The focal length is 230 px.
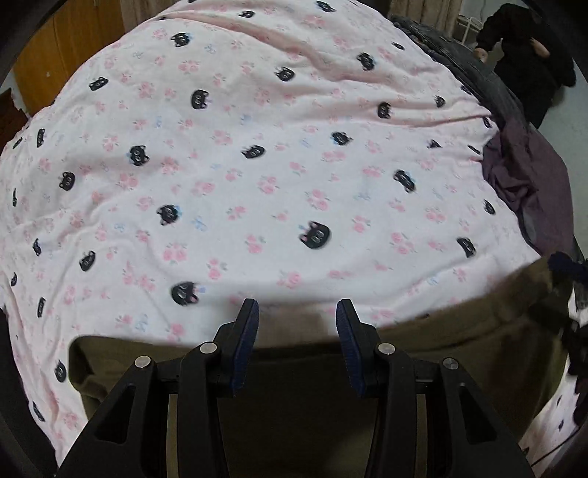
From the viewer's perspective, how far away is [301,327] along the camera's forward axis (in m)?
0.182

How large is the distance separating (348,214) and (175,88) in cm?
30.8

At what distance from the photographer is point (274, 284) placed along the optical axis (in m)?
0.207

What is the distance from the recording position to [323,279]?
0.692 feet

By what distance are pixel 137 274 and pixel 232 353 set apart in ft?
0.653

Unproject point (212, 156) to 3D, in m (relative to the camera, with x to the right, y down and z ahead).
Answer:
(-0.117, -0.128, 0.290)

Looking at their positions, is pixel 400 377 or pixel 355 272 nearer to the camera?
pixel 400 377

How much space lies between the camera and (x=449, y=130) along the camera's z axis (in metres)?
0.337

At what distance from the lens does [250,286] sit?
0.204m

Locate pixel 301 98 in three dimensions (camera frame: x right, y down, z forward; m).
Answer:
(0.011, -0.237, 0.306)

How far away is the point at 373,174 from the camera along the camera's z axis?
0.281 metres

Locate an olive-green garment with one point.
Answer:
[294, 405]

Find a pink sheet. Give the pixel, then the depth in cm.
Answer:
[257, 166], 28.5 cm

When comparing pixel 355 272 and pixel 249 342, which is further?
pixel 355 272

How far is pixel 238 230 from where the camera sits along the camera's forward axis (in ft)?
0.781

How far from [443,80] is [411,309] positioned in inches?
19.68

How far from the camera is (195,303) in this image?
194 millimetres

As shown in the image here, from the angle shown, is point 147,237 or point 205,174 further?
point 205,174

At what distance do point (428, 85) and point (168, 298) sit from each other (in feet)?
1.862
